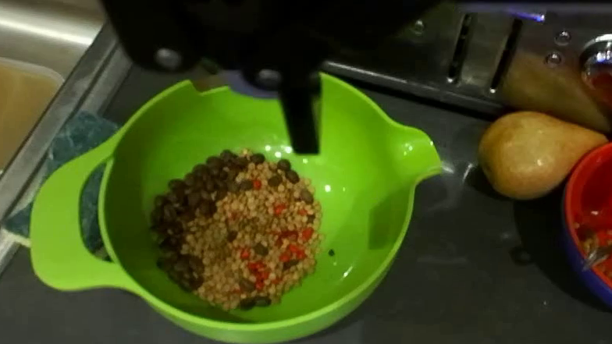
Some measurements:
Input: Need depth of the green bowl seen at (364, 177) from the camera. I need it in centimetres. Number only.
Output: 38.7
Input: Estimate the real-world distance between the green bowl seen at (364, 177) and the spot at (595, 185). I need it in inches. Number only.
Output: 6.5
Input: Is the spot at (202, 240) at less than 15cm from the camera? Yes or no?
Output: No.
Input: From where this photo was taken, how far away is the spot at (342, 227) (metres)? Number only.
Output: 0.389
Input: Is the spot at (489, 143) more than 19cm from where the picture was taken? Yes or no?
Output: Yes.
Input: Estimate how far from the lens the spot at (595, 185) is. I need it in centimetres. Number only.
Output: 39.2
